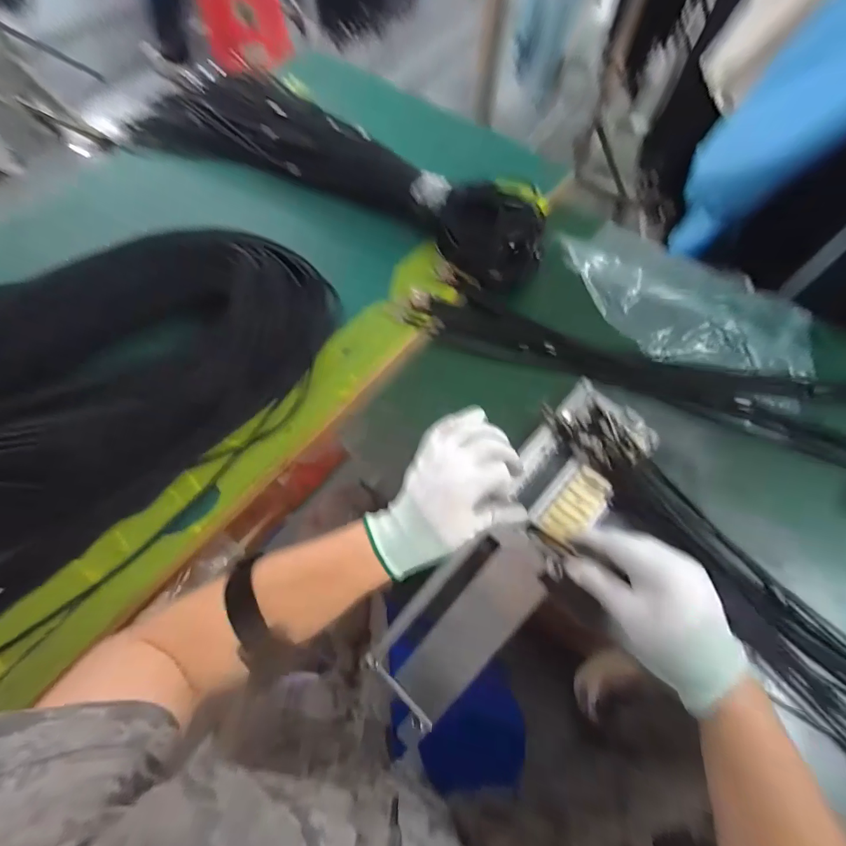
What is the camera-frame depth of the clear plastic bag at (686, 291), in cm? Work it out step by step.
Edge pixels: (565, 262), (814, 368)
Real size parallel to the image plane ≈ 35.0 cm
Apparent size = √((814 - 565)² + (368 - 262)²) = 271 px
Focal length ≈ 400 px
Distance = focal length × real size / apparent size = 400 × 35.0 / 271 = 51.7 cm
